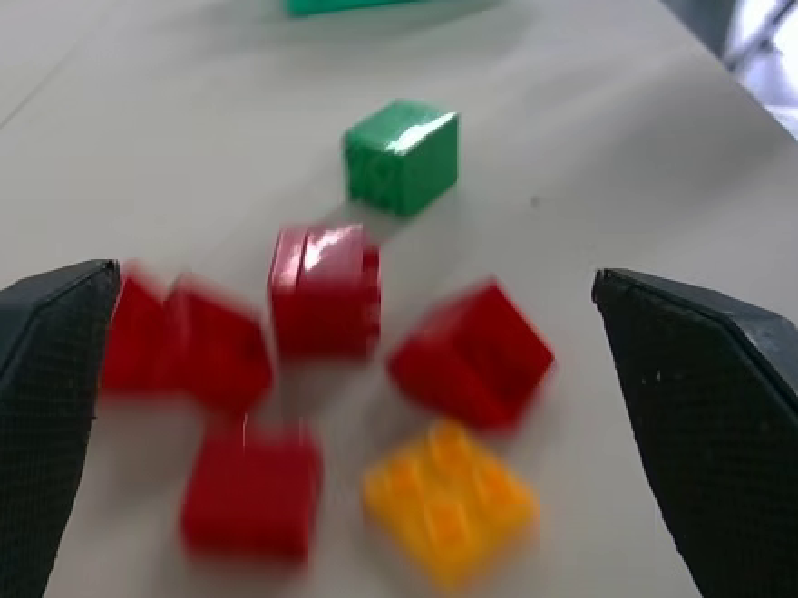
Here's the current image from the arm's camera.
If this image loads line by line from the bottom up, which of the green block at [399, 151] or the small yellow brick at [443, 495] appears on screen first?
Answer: the small yellow brick
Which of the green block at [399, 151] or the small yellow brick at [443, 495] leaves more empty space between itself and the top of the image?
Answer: the small yellow brick
